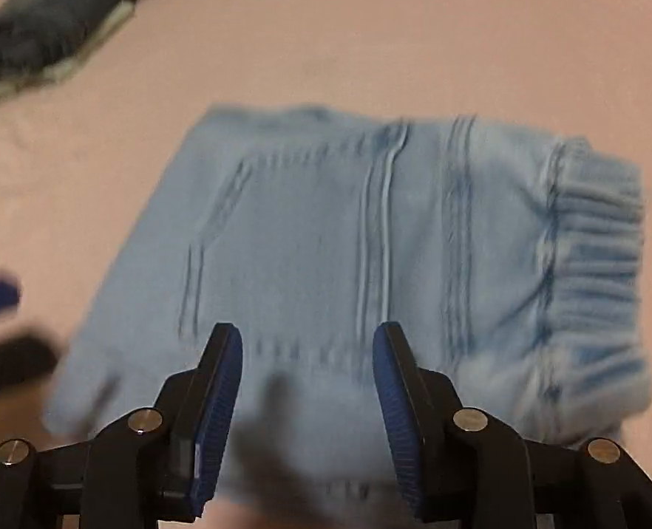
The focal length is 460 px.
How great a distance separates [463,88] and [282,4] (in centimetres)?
26.3

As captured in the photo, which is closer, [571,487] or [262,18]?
[571,487]

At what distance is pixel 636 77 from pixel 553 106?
0.280ft

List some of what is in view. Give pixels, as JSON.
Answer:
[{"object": "jeans", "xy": [372, 244]}]

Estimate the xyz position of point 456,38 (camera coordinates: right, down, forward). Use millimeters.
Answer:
(109, -183, 330)

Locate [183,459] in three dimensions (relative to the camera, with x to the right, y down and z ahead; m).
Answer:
(-0.025, 0.035, 0.073)

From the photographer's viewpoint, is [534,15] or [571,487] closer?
[571,487]

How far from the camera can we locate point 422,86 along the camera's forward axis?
0.301m

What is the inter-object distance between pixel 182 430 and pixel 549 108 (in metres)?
0.278

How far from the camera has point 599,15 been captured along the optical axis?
30.8 cm

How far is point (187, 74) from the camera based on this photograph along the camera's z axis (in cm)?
39.6

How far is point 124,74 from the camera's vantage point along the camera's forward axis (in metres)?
0.431

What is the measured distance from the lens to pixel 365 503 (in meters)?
0.153

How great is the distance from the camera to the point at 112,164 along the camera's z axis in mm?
336

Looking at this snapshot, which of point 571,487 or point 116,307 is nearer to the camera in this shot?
point 571,487

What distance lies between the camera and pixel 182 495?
6.7cm

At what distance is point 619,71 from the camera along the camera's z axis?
0.863 feet

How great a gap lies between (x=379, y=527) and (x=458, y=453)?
10.4 centimetres
